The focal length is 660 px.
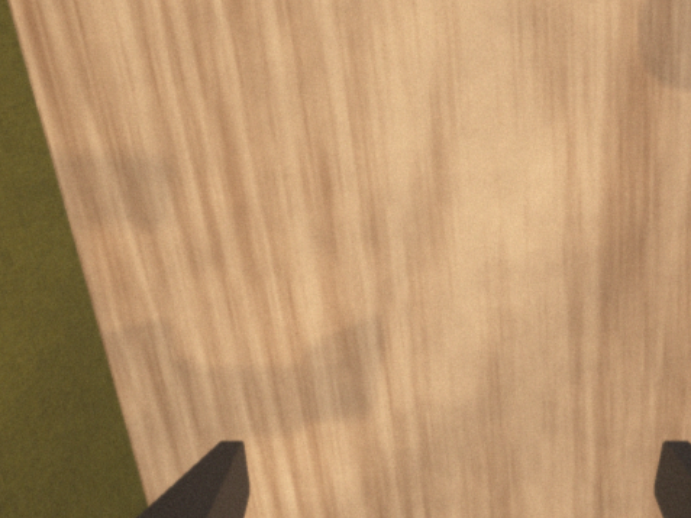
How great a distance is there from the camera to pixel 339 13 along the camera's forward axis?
0.287 meters

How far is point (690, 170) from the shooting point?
0.306 meters

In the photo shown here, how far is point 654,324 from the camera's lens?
0.330m

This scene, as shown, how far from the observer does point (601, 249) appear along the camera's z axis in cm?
31.8

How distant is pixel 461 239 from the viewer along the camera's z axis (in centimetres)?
31.7

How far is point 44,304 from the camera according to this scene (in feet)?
2.126

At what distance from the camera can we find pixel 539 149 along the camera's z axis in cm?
30.4

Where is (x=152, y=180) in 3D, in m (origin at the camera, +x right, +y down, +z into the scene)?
(-0.088, -0.036, 0.309)

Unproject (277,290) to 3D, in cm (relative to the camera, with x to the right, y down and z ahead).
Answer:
(-3.3, 1.5, 32.5)

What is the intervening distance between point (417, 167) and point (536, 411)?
14.8cm

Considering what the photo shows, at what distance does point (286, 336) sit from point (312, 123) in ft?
0.348

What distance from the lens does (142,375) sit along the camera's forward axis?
33.8 centimetres

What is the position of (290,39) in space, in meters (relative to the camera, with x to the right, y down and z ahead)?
(-0.024, -0.096, 0.290)

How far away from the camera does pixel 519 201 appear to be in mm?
311
